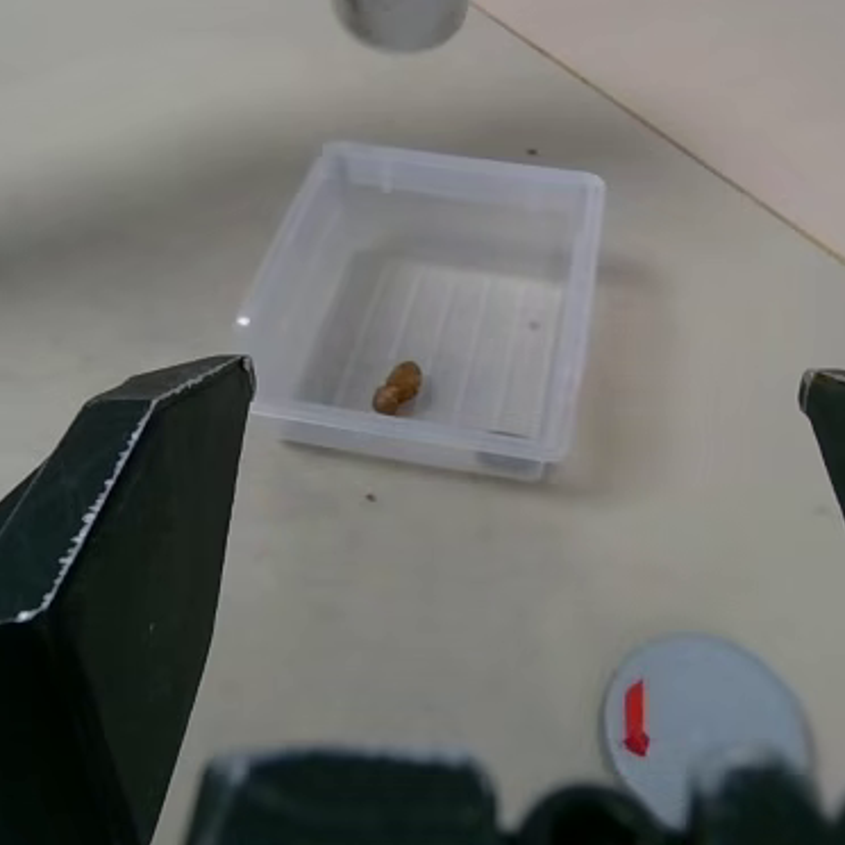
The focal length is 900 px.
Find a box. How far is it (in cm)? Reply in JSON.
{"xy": [446, 262], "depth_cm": 33.1}
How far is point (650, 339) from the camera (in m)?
0.306
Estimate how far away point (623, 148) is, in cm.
38.2
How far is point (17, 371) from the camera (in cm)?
29.0
